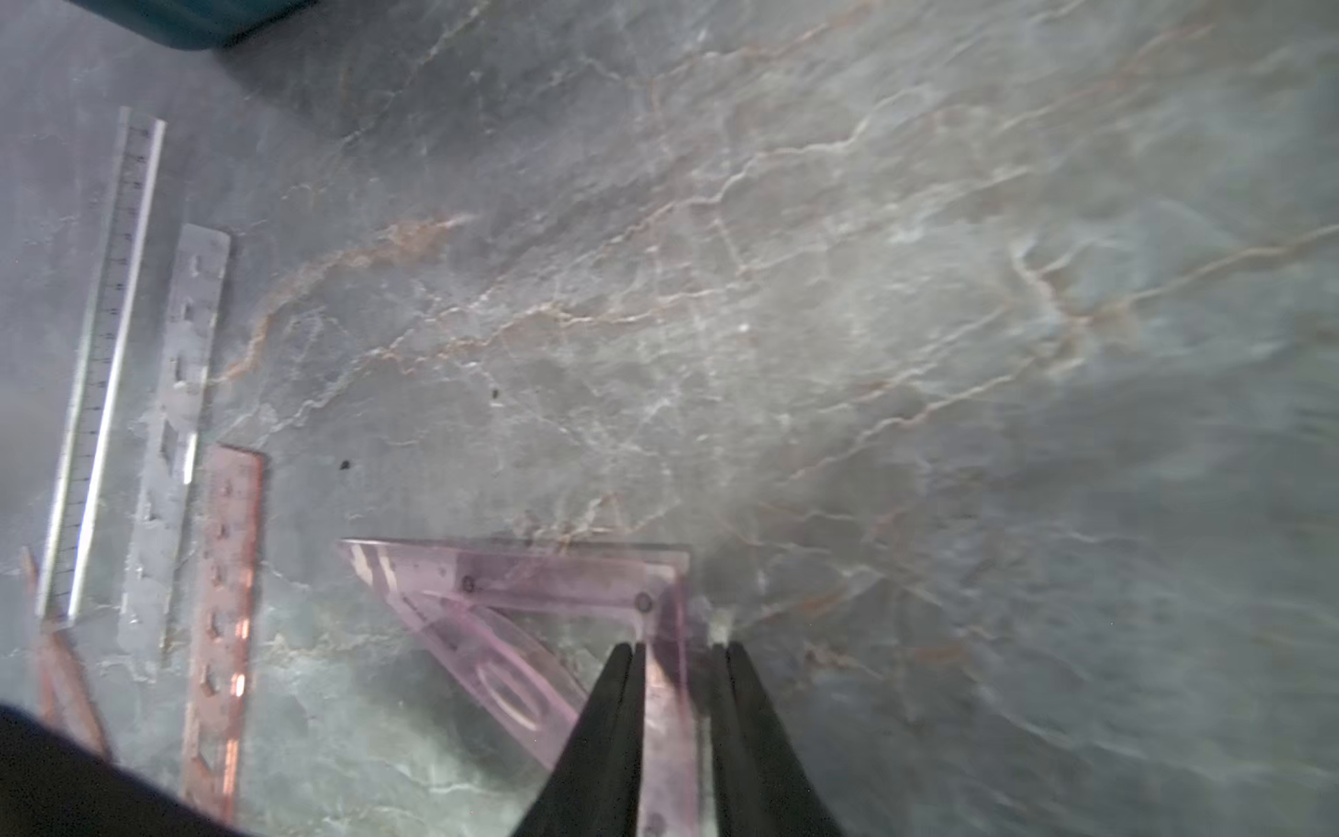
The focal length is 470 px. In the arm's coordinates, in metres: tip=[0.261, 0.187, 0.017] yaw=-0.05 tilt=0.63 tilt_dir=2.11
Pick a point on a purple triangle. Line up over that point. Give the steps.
Purple triangle: pixel (579, 579)
Spot straight below the gripper: (686, 659)
Error right in the image ≈ -0.028 m
Error up in the image ≈ 0.013 m
Image right, in the arm's axes = (cos(yaw), sin(yaw)) = (cos(-0.05), sin(-0.05)) = (0.999, -0.050)
Image up, in the arm's axes = (-sin(yaw), cos(yaw)) = (0.050, 0.999)
Move = error right × image right + error up × image up = -0.028 × (0.999, -0.050) + 0.013 × (0.050, 0.999) = (-0.027, 0.014) m
Goal = tip + move = (0.261, 0.187) + (-0.027, 0.014) = (0.234, 0.201) m
Distance to move = √((-0.027)² + 0.014²) = 0.030 m
Already lined up (within 0.02 m)? 0.030 ≥ 0.02, so no
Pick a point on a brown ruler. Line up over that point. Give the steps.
Brown ruler: pixel (221, 615)
Spot straight below the gripper: (686, 659)
Error right in the image ≈ -0.176 m
Error up in the image ≈ -0.017 m, ignoring height (the point only appears above the landing spot because of the viewpoint)
Image right, in the arm's axes = (cos(yaw), sin(yaw)) = (cos(-0.05), sin(-0.05)) = (0.999, -0.050)
Image up, in the arm's axes = (-sin(yaw), cos(yaw)) = (0.050, 0.999)
Move = error right × image right + error up × image up = -0.176 × (0.999, -0.050) + (-0.017) × (0.050, 0.999) = (-0.177, -0.008) m
Goal = tip + move = (0.261, 0.187) + (-0.177, -0.008) = (0.084, 0.179) m
Distance to move = √((-0.177)² + (-0.008)²) = 0.177 m
Already lined up (within 0.02 m)? 0.177 ≥ 0.02, so no
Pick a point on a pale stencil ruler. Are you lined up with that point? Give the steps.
Pale stencil ruler: pixel (185, 377)
Spot straight below the gripper: (686, 659)
Error right in the image ≈ -0.205 m
Error up in the image ≈ 0.063 m
Image right, in the arm's axes = (cos(yaw), sin(yaw)) = (cos(-0.05), sin(-0.05)) = (0.999, -0.050)
Image up, in the arm's axes = (-sin(yaw), cos(yaw)) = (0.050, 0.999)
Move = error right × image right + error up × image up = -0.205 × (0.999, -0.050) + 0.063 × (0.050, 0.999) = (-0.202, 0.073) m
Goal = tip + move = (0.261, 0.187) + (-0.202, 0.073) = (0.059, 0.260) m
Distance to move = √((-0.202)² + 0.073²) = 0.215 m
Lined up (within 0.02 m)? 0.215 ≥ 0.02, so no
